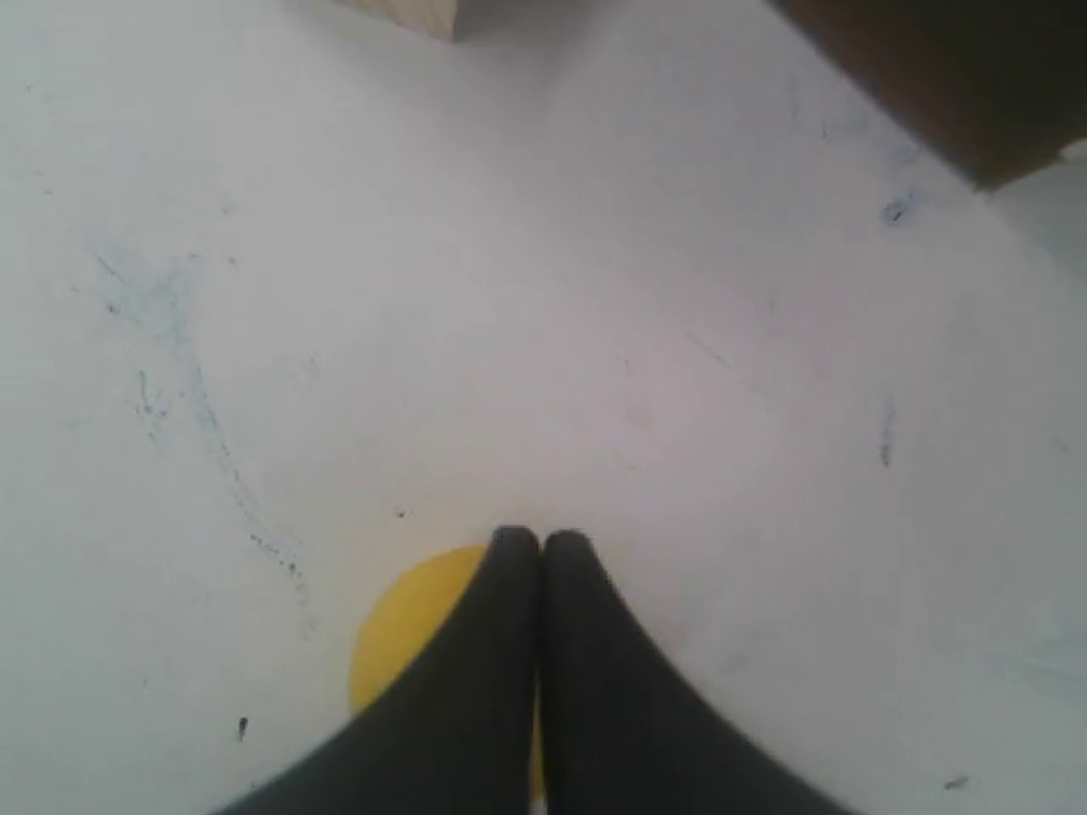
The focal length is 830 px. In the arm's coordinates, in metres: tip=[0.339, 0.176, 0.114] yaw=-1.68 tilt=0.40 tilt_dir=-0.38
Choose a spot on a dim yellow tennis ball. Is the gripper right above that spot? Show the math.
Dim yellow tennis ball: at (386, 629)
Spot straight below the gripper: (487, 498)
Error right in the picture ≈ -0.026 m
Error up in the picture ≈ -0.034 m
Picture right, in the arm's axes = (cos(yaw), sin(yaw)) = (cos(-1.68), sin(-1.68)) = (-0.109, -0.994)
Picture up, in the arm's axes = (-sin(yaw), cos(yaw)) = (0.994, -0.109)
Move = error right · picture right + error up · picture up = -0.026 · (-0.109, -0.994) + (-0.034) · (0.994, -0.109) = (-0.031, 0.030) m
Goal = tip + move = (0.339, 0.176) + (-0.031, 0.030) = (0.308, 0.206) m
Distance to move = √((-0.031)² + 0.030²) = 0.043 m
Lined up (within 0.02 m)? 0.043 ≥ 0.02, so no
